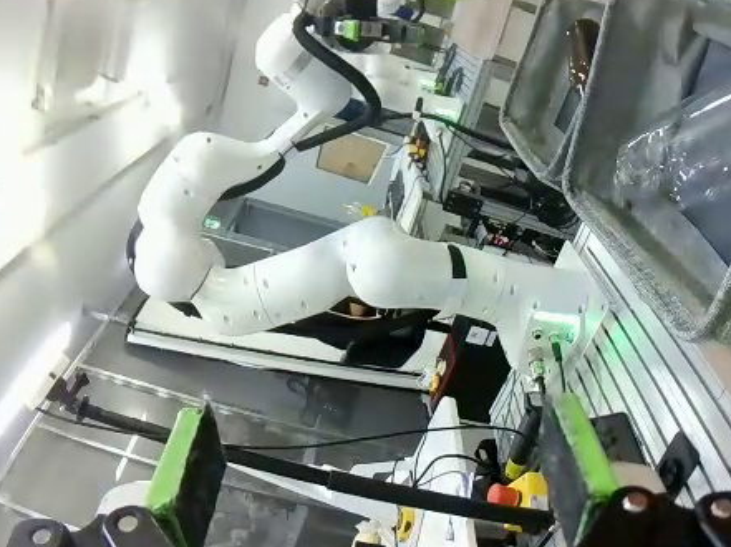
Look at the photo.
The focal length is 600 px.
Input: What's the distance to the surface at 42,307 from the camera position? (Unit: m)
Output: Around 2.990 meters.
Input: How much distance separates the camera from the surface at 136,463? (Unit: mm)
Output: 3490 millimeters.
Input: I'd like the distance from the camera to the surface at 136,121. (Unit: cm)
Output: 333.7 centimeters.
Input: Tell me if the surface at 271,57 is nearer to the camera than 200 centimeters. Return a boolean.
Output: True
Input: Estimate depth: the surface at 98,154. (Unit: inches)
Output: Maybe 118.4 inches.
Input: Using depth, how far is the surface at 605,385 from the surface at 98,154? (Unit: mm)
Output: I get 2947 millimeters.
